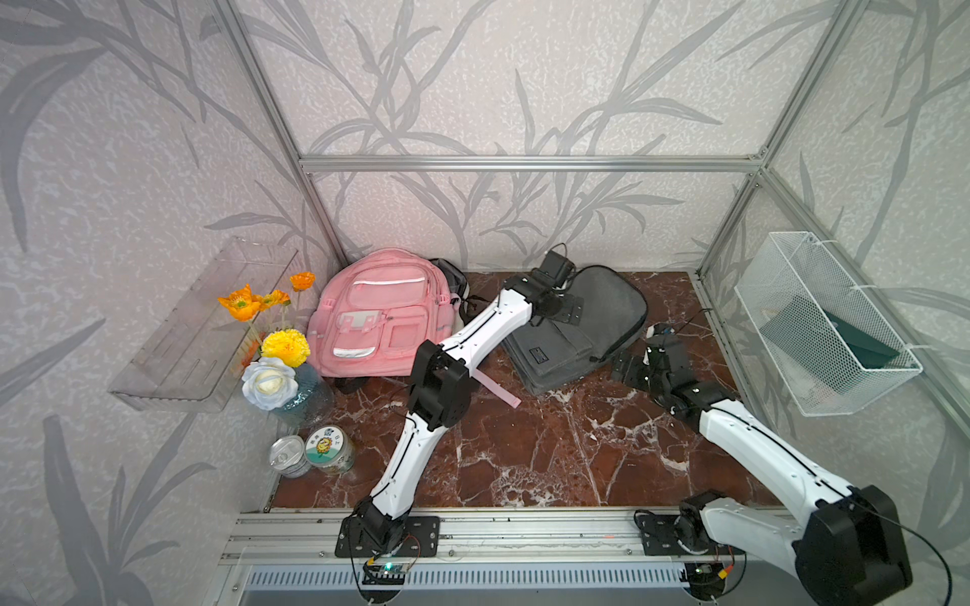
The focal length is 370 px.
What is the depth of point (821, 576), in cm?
41.6
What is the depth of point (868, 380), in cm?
60.1
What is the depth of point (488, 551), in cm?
74.3
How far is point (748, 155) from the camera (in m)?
0.957
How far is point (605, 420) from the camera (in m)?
0.912
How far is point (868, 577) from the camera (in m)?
0.399
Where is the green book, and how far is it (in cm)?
(865, 350), 64.1 cm
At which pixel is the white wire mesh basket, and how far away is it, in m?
(840, 356), 0.620 m
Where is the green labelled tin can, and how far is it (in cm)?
(330, 448), 78.6 cm
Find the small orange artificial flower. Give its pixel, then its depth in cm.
(303, 280), 75.1 cm
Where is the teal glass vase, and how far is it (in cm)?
(314, 395), 85.9 cm
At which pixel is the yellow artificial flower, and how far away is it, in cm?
(290, 345), 68.3 cm
